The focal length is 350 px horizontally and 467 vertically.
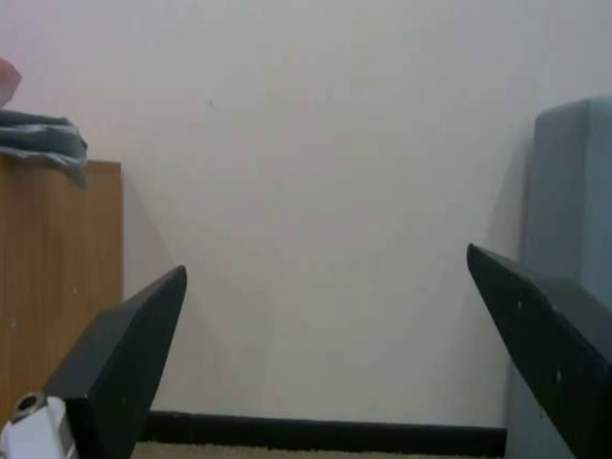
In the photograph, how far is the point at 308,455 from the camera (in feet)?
2.35

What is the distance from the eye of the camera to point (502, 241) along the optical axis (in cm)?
70.9

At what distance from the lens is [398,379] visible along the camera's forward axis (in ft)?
2.38

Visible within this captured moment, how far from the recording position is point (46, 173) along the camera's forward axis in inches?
18.00

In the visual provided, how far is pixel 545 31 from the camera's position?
682mm

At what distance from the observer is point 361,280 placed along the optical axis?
0.71 m

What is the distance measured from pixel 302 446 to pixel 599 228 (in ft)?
1.99

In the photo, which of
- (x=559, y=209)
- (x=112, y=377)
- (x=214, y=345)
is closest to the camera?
(x=112, y=377)

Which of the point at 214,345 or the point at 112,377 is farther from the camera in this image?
the point at 214,345

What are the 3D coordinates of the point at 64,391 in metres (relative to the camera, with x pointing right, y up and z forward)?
(-0.051, -0.025, 0.071)

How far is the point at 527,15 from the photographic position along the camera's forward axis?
2.229 feet

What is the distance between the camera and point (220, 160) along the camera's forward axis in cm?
68.8

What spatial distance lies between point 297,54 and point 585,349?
66.5 centimetres

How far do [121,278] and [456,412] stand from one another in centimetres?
72.4

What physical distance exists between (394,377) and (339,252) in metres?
0.23

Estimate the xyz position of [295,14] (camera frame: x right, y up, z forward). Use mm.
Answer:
(-20, 312, 672)

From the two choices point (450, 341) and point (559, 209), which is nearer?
point (559, 209)

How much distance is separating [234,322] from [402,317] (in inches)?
13.63

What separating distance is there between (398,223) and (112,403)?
66.8cm

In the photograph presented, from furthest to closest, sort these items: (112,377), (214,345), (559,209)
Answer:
1. (214,345)
2. (559,209)
3. (112,377)

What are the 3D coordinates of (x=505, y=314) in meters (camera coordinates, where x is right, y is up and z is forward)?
(0.061, -0.020, 0.107)

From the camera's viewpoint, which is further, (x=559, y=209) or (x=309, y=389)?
(x=309, y=389)

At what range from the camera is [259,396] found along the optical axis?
2.373ft
